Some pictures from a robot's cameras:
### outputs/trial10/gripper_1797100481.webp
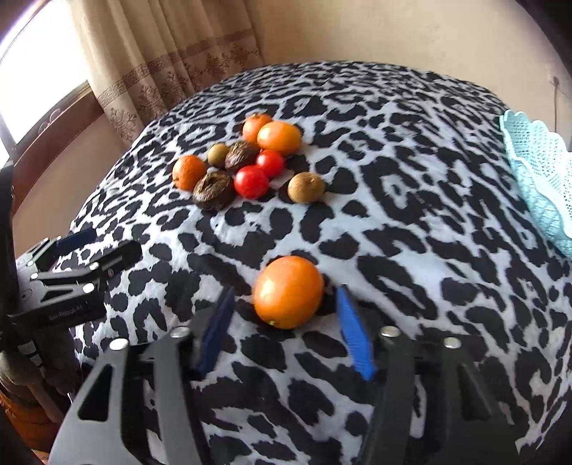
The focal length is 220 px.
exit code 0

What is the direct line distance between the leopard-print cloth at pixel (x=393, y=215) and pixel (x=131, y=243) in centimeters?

20.3 centimeters

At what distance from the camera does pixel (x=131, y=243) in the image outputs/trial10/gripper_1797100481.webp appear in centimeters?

14.2 centimeters

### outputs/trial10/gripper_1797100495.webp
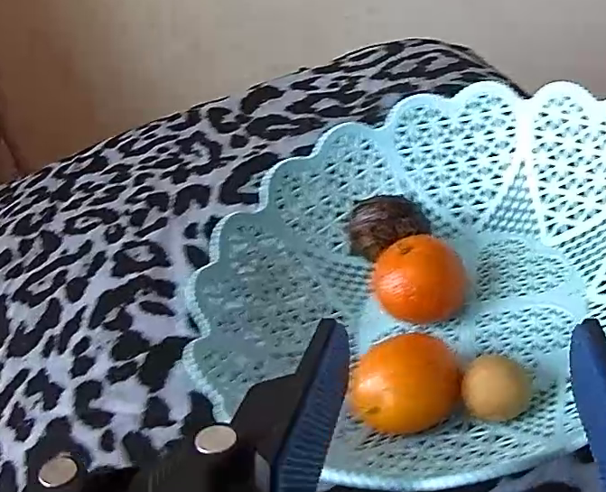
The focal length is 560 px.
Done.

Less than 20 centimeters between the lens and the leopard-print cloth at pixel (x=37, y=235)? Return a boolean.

false

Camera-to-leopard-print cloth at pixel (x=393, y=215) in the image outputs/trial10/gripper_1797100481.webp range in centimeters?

15.1 centimeters

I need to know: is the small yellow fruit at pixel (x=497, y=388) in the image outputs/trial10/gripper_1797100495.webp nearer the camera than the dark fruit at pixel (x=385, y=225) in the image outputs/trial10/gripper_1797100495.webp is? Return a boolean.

true

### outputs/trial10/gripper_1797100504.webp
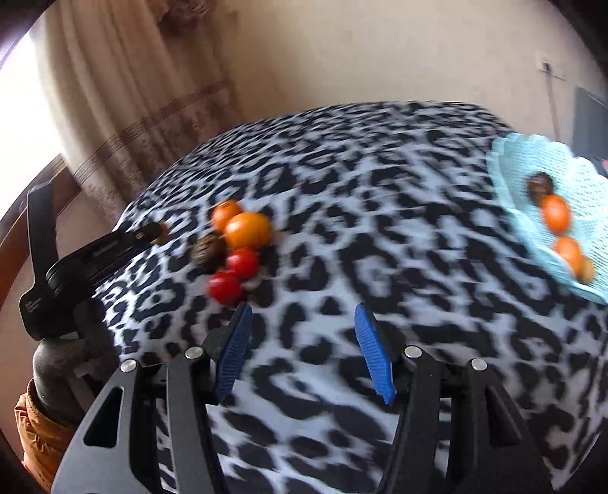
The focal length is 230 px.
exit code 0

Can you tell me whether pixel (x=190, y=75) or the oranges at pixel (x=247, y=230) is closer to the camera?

the oranges at pixel (x=247, y=230)

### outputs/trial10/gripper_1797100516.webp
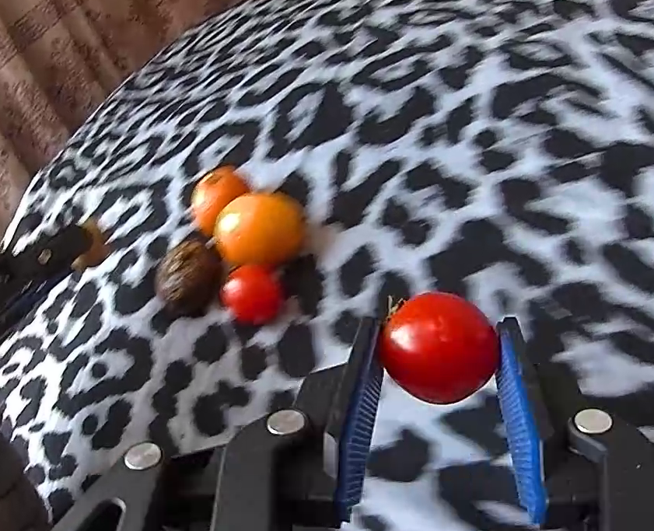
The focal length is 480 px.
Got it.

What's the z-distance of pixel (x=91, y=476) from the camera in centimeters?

21.1 centimeters

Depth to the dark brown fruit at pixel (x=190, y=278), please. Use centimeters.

24.5 centimeters

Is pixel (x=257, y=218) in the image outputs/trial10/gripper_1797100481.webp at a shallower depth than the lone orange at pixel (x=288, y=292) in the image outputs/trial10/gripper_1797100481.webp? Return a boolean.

false

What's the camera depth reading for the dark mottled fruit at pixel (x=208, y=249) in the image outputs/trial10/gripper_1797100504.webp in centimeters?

22.2 centimeters

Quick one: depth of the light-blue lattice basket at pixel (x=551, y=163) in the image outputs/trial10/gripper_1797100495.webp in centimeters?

25.5 centimeters

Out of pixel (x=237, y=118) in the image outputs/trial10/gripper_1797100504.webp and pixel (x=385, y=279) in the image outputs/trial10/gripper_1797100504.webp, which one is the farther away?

pixel (x=237, y=118) in the image outputs/trial10/gripper_1797100504.webp

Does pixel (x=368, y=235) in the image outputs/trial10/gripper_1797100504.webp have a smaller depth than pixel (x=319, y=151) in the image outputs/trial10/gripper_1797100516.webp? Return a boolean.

true

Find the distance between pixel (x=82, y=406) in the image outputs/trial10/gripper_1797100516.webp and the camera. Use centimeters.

24.7 centimeters

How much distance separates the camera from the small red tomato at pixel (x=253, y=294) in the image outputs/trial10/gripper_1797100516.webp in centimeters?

21.9 centimeters

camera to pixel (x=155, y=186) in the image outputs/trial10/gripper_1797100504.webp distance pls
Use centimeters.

42.2 centimeters

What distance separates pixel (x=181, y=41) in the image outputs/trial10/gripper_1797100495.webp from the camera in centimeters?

105.8 centimeters

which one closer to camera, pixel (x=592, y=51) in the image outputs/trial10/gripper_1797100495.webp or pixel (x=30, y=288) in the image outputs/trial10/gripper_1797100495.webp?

pixel (x=30, y=288) in the image outputs/trial10/gripper_1797100495.webp

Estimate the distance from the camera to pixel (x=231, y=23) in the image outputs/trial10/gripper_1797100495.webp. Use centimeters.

102.3 centimeters

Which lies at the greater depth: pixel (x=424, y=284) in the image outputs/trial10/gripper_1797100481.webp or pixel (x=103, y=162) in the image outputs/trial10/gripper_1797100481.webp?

pixel (x=103, y=162) in the image outputs/trial10/gripper_1797100481.webp

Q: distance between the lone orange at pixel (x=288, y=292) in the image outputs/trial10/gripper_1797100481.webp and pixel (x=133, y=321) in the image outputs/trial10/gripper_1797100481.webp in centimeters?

14.0 centimeters

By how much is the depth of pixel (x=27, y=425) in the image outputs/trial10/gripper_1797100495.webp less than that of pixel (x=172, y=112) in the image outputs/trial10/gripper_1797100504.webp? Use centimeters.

42.8 centimeters

